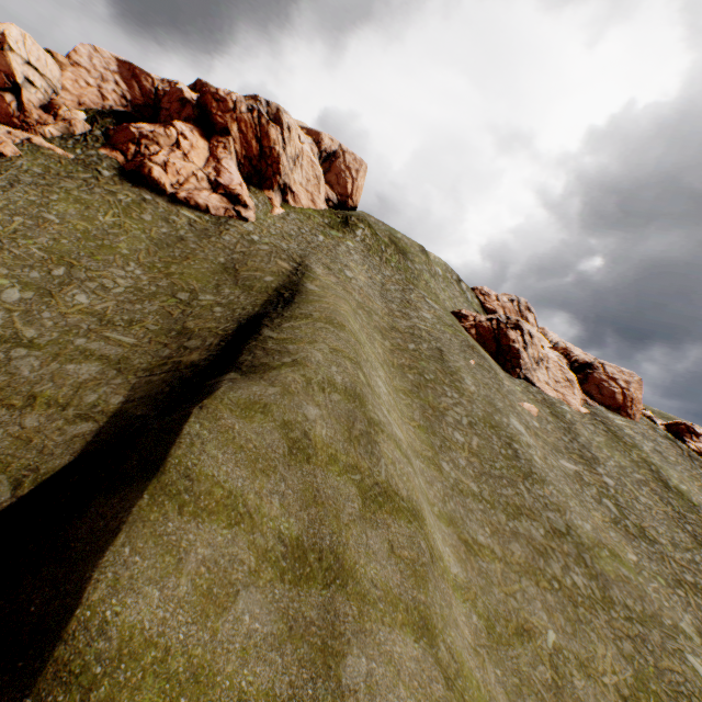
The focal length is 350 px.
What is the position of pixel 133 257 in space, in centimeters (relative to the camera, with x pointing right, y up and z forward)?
(-1608, 693, 2592)

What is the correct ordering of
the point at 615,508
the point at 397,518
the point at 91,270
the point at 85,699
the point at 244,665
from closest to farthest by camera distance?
the point at 85,699
the point at 244,665
the point at 397,518
the point at 91,270
the point at 615,508

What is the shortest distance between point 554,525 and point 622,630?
16.3 feet

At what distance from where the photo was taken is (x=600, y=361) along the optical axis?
46062mm

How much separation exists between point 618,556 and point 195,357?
88.3 ft

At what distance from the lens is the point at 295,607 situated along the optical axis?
29.8 ft

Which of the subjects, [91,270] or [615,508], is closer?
[91,270]

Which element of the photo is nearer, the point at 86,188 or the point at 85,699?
the point at 85,699

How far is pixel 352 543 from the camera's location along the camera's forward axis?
10961 millimetres

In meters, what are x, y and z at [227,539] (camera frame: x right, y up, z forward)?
(-3.23, -4.92, 9.18)

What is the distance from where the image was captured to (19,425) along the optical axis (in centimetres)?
1367

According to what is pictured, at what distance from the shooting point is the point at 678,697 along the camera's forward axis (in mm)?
15172

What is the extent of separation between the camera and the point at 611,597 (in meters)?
18.0

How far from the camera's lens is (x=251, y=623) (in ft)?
26.9

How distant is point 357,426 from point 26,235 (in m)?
25.2

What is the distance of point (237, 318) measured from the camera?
22.2 metres

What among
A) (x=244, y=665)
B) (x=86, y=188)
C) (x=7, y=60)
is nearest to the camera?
(x=244, y=665)

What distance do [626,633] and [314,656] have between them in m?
17.4

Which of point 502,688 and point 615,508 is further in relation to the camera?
point 615,508

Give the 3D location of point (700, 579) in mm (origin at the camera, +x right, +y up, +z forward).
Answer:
(22115, -14477, 22219)

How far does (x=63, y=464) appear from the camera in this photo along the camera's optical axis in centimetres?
1259

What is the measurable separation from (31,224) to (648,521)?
48.0m

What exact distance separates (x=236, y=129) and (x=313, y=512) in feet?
146
